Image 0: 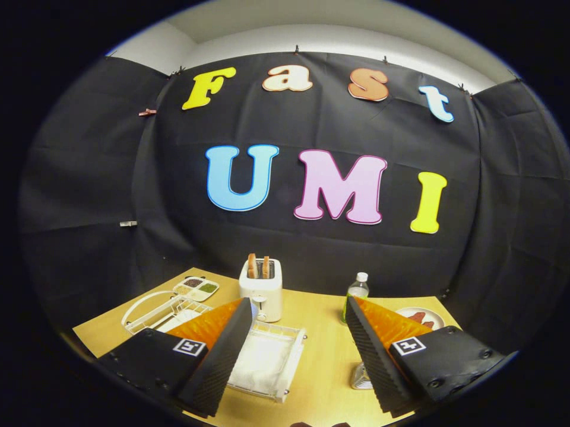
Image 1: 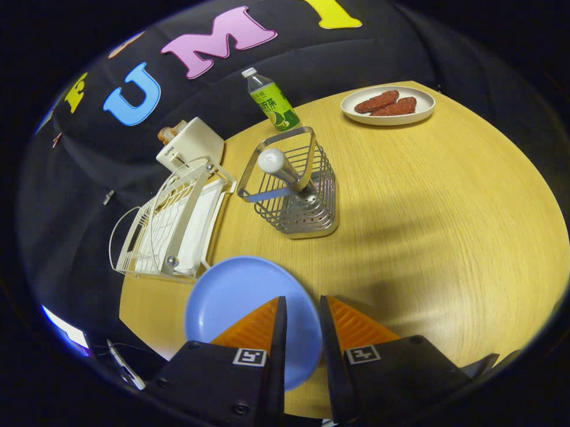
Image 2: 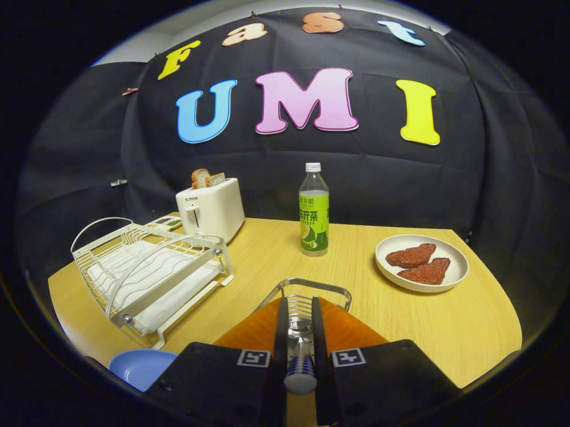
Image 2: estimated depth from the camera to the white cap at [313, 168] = 35.6 centimetres
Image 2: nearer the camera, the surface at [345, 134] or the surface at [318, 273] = the surface at [318, 273]
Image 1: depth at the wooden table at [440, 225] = 15.2 centimetres
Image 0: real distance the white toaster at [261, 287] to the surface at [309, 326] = 22.2 centimetres
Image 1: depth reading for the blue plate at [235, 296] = 22.9 centimetres
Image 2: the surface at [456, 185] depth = 51.5 centimetres
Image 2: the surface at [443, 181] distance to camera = 52.7 centimetres
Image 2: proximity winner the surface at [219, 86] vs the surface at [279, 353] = the surface at [279, 353]
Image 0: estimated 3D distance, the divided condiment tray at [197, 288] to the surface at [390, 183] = 89.1 centimetres
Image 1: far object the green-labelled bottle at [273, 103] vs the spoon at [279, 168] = the green-labelled bottle
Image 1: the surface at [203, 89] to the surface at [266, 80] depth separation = 19.8 centimetres
